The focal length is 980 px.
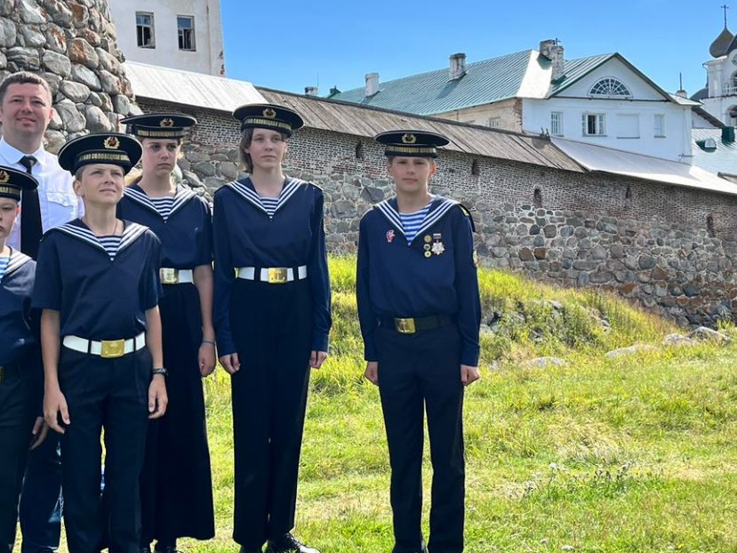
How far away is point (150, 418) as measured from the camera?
12.3 ft

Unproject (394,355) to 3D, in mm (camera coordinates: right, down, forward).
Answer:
(102, 316, 4033)

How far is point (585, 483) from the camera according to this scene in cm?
532

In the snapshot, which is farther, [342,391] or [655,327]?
[655,327]

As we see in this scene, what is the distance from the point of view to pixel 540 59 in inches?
1318

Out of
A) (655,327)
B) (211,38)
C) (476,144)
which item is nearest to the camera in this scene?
(655,327)

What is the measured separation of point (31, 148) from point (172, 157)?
0.70 meters

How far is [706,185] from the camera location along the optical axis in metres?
19.9

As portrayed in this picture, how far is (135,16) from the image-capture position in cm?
2381

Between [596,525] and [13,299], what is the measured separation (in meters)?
2.73

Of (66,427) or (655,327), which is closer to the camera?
(66,427)

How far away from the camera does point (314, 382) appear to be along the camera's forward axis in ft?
26.4

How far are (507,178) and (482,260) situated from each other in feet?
5.49

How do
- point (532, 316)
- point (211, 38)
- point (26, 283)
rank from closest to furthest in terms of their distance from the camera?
point (26, 283) → point (532, 316) → point (211, 38)

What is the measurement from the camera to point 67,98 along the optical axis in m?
9.80

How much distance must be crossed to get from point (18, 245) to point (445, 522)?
82.6 inches

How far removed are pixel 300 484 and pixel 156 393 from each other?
218 cm

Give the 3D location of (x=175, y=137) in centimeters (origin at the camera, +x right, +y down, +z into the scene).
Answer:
(-79, -57, 397)

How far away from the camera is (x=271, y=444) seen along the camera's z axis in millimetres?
4226

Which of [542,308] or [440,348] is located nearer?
[440,348]

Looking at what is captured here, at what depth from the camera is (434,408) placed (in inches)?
159

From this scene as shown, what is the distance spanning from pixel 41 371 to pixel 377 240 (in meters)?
1.43

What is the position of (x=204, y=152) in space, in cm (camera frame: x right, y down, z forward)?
(-221, -168, 1312)
